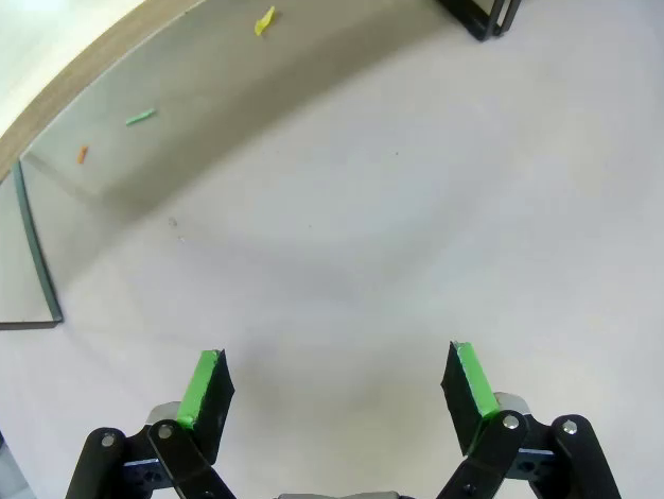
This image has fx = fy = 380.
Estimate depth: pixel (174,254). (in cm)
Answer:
23.4 centimeters.
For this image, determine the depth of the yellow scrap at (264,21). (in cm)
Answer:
25.3 centimeters.
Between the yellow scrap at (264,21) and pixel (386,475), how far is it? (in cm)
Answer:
32.7 centimeters.
